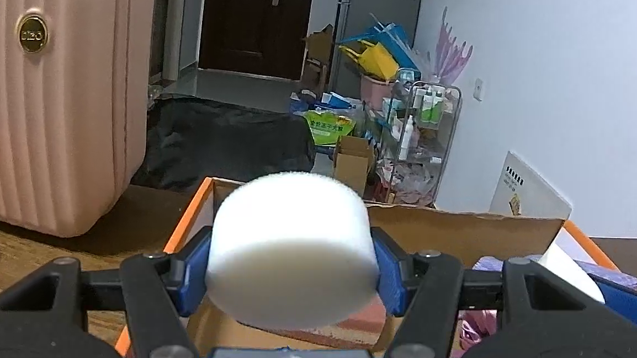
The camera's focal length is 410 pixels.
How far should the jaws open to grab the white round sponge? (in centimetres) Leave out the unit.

5.1

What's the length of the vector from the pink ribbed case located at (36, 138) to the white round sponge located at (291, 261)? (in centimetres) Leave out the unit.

24.3

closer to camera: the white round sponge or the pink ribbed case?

white round sponge

